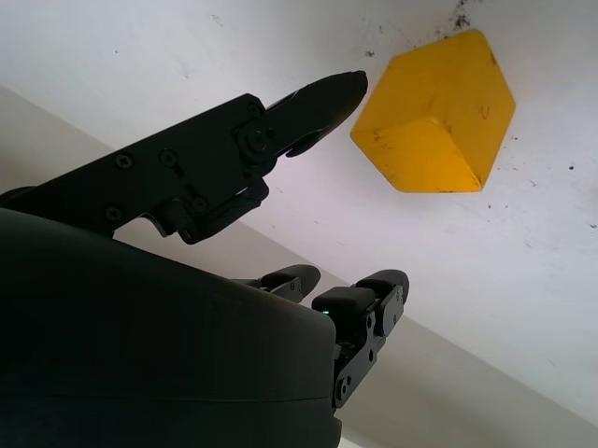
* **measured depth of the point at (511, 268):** 31.0 cm.
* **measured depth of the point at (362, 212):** 36.8 cm.
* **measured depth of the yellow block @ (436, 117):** 13.5 cm.
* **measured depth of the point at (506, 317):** 41.8 cm.
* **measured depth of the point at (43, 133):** 72.4 cm.
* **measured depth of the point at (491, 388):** 86.2 cm.
